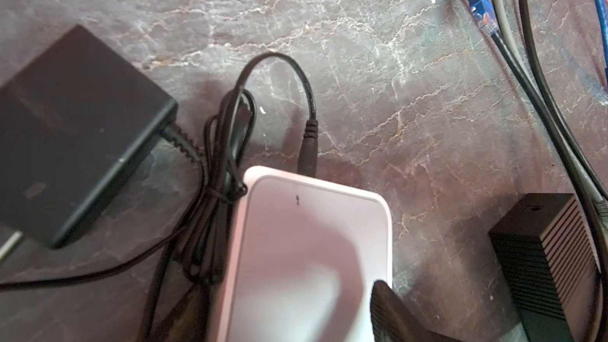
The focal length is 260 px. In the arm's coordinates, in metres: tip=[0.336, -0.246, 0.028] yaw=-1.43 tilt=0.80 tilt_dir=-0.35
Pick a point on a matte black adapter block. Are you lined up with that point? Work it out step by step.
Matte black adapter block: at (42, 154)
Going straight down, the gripper lands at: (287, 299)
Offset right in the image ≈ -0.073 m
Offset up in the image ≈ 0.043 m
Image right, in the arm's axes = (cos(yaw), sin(yaw)) = (cos(-1.43), sin(-1.43)) = (0.140, -0.990)
Image up, in the arm's axes = (-sin(yaw), cos(yaw)) = (0.990, 0.140)
Move = offset right × image right + offset up × image up = -0.073 × (0.140, -0.990) + 0.043 × (0.990, 0.140) = (0.032, 0.078) m
Target = tip + move = (0.336, -0.246) + (0.032, 0.078) = (0.368, -0.168) m
Distance to move = √(0.032² + 0.078²) = 0.084 m
Lined up (within 0.02 m)? 0.084 ≥ 0.02, so no
